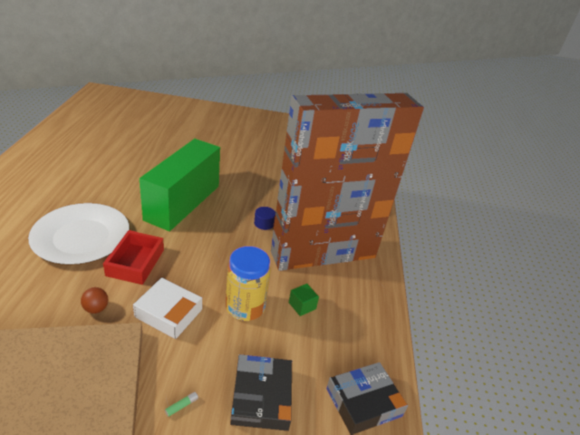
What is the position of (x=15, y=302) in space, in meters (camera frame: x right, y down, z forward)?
(-0.421, 0.130, 0.706)

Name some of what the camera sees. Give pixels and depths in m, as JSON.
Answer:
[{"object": "ball", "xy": [94, 300], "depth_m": 0.686}, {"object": "cube", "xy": [304, 299], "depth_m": 0.743}, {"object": "box", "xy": [168, 307], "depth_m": 0.700}, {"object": "cylinder", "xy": [265, 217], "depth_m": 0.903}]

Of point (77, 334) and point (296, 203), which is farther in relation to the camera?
point (296, 203)

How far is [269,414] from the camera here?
59.1 centimetres

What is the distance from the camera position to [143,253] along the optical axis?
821mm

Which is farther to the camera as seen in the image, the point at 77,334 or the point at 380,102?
the point at 380,102

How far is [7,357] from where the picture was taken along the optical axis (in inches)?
23.83

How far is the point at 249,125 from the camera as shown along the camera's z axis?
1.261 m

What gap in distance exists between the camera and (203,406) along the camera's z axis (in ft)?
2.018

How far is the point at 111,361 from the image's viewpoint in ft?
2.040

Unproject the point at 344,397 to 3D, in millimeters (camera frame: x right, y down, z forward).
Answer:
(72, 237, 621)

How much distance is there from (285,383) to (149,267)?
30.7 centimetres

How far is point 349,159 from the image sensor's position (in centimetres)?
72.6

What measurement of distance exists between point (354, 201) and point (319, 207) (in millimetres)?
63

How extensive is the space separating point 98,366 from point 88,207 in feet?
1.216

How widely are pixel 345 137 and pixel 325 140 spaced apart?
0.103 feet

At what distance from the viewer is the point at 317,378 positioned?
0.672 m

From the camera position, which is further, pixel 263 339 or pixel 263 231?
pixel 263 231
